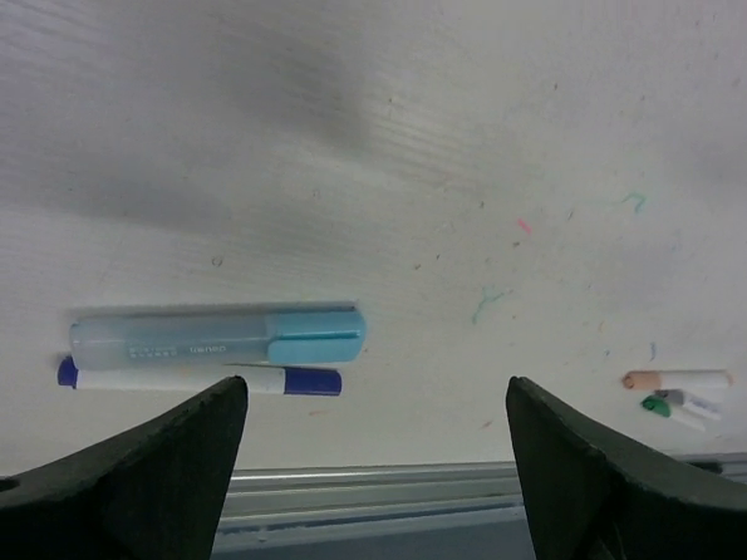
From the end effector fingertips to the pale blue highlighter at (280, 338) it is 7.7 cm.
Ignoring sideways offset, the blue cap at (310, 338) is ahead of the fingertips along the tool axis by 5.1 cm.
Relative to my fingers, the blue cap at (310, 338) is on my left.
